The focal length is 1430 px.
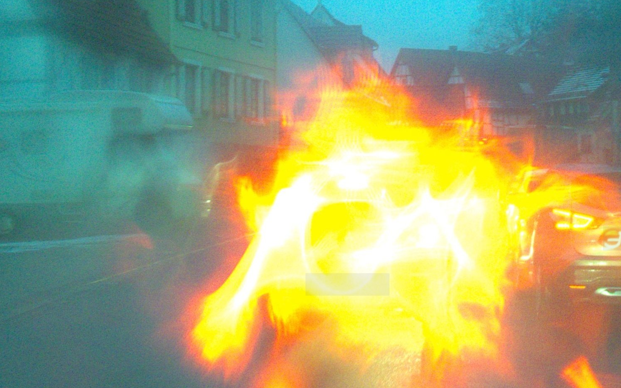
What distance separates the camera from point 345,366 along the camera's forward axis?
11.7 metres

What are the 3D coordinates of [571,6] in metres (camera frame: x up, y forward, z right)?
(3.53, 27.03, 4.93)

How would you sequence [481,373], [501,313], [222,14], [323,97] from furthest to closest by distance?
[323,97] > [222,14] > [501,313] > [481,373]

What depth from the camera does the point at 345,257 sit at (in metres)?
11.9

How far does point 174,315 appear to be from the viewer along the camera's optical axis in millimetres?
14095

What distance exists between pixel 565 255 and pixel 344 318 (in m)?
2.56

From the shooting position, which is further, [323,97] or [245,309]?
[323,97]

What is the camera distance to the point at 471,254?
11838 mm

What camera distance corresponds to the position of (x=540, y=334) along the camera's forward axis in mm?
13202

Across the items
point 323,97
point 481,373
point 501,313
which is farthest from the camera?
point 323,97

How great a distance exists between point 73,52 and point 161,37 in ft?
20.0

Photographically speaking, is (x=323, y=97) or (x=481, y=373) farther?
(x=323, y=97)

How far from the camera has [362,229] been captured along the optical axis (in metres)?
11.8

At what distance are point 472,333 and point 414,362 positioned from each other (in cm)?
58

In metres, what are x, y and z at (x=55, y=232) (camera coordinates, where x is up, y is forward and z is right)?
(-0.79, 29.54, -5.24)

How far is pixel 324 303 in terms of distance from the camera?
11.8 metres

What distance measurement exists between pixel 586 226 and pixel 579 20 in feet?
48.7

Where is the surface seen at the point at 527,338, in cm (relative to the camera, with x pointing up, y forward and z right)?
(-131, 1307, 198)

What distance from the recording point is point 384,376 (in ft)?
38.3

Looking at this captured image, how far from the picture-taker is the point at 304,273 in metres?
11.9

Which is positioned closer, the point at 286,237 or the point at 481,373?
the point at 481,373

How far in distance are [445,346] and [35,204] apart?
1917 cm

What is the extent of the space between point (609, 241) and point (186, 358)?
13.6ft
